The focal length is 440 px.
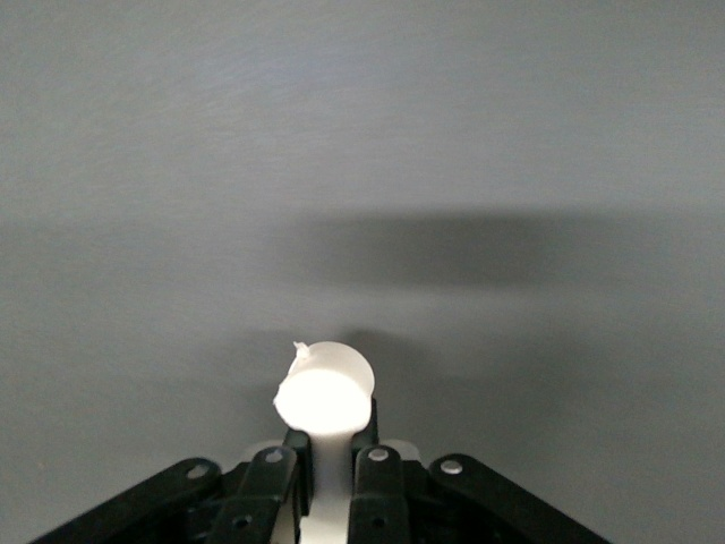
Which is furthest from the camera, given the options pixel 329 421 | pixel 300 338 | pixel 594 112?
pixel 300 338

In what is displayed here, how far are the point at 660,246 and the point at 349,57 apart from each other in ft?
0.441

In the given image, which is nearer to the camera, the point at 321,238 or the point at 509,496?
the point at 509,496

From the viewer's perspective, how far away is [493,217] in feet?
0.540

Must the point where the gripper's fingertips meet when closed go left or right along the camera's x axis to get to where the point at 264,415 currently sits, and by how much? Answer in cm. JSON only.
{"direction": "left", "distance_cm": 3.3}

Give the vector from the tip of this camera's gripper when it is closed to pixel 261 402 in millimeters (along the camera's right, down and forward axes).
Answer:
(-35, -8, 23)

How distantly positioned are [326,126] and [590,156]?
3.79 inches

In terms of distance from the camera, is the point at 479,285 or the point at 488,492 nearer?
the point at 488,492

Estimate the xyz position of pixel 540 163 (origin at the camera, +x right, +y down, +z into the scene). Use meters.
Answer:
(0.064, -0.041, 0.159)

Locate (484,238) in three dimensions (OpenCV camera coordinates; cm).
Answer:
(4.5, -1.5, 16.7)

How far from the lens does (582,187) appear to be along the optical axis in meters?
0.160

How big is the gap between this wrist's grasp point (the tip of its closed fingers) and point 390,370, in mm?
36

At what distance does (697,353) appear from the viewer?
17.2 centimetres

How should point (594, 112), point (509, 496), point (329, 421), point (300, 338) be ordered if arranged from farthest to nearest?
point (300, 338) → point (594, 112) → point (329, 421) → point (509, 496)

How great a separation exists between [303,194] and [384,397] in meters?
0.089

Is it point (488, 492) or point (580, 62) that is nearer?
point (488, 492)

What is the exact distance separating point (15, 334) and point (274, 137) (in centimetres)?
14.2

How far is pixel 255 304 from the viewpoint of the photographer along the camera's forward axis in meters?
0.178

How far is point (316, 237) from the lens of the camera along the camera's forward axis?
0.170 metres

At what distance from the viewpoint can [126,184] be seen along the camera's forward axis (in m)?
0.169

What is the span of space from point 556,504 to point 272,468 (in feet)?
0.470

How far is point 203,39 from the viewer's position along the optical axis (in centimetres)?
15.6

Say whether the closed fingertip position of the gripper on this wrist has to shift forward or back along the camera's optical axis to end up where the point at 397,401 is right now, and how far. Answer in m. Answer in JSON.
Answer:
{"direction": "forward", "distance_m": 0.020}

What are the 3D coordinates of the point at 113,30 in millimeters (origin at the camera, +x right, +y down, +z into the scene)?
(-91, -89, 156)

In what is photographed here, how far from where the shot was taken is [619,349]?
174mm

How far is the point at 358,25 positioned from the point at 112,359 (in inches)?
6.54

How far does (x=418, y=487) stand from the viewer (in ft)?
0.365
